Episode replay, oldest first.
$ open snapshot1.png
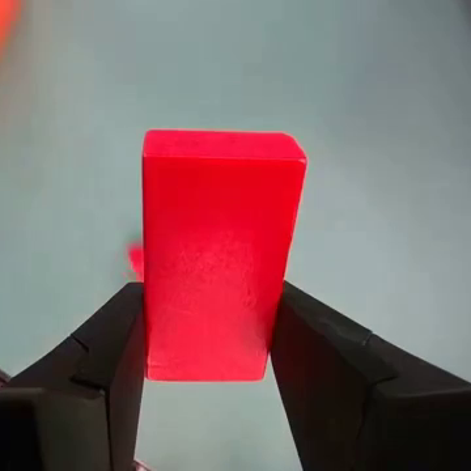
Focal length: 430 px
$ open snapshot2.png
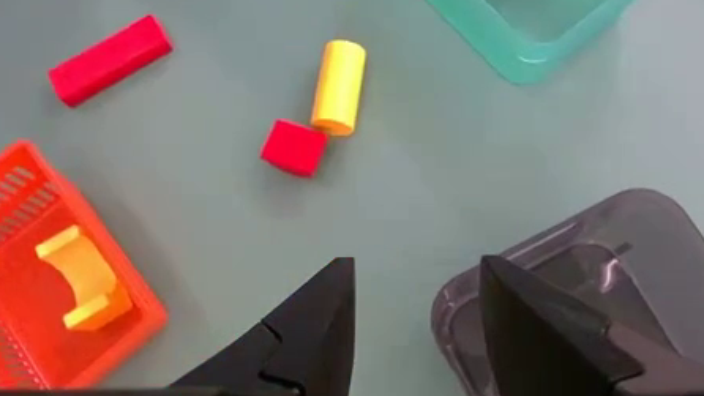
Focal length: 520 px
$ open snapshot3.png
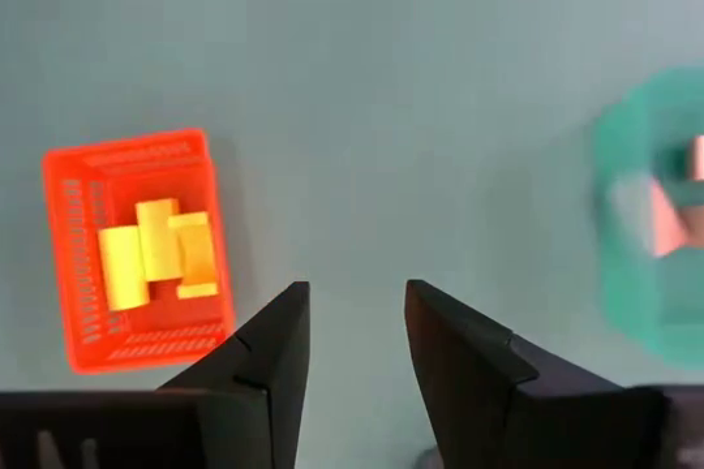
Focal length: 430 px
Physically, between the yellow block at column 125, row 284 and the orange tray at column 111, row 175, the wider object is the orange tray.
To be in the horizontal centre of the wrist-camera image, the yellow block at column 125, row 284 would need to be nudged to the right.
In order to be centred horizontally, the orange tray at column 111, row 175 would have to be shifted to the right.
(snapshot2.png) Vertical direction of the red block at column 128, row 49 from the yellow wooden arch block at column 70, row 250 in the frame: up
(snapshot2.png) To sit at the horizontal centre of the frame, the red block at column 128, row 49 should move right.
